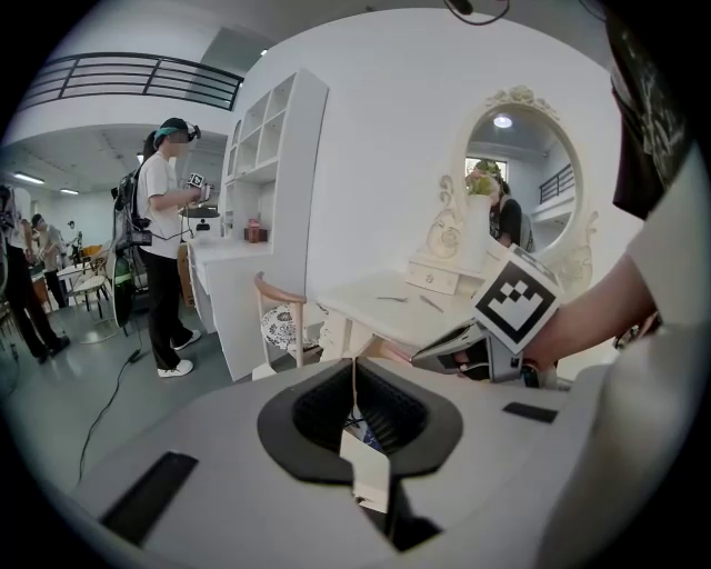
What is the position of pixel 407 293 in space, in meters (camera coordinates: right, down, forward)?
(0.153, 0.038, 0.472)

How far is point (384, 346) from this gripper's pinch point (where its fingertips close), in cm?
32.1

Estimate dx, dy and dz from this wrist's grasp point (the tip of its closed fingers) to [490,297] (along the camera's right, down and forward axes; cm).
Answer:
(10.6, -4.0, 0.7)

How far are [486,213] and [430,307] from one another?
34.7cm

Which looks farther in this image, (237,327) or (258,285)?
(237,327)

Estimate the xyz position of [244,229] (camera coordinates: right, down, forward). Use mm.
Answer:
(-909, -429, 1219)

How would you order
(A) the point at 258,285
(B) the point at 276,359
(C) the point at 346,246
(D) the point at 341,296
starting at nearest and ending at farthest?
(D) the point at 341,296 → (A) the point at 258,285 → (C) the point at 346,246 → (B) the point at 276,359

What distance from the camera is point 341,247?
88.7cm

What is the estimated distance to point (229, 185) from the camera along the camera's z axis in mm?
1129

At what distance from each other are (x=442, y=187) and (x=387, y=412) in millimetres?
707

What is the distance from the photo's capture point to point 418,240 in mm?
649

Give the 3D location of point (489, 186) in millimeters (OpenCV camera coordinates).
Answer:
(402, -283, 379)

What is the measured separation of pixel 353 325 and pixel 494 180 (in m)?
0.589

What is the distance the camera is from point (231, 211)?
1139 mm

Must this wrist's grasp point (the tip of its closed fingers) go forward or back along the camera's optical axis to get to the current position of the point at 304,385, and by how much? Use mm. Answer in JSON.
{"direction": "back", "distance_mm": 38}

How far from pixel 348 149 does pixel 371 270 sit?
0.657m

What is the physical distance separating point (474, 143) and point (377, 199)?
1.538 feet

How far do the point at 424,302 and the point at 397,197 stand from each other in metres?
0.484

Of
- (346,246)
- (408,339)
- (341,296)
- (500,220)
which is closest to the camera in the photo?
(408,339)

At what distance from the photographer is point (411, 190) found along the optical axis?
0.623 metres

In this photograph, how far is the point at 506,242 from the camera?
1.489 feet

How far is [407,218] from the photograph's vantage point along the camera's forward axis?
66.0 cm

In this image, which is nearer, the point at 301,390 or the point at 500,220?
the point at 301,390

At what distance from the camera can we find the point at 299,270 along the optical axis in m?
1.039

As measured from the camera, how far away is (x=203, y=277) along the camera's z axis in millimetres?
616

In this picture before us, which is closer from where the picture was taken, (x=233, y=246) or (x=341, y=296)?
(x=341, y=296)

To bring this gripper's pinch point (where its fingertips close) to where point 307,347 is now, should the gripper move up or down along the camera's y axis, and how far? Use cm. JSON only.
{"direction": "down", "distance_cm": 23.7}
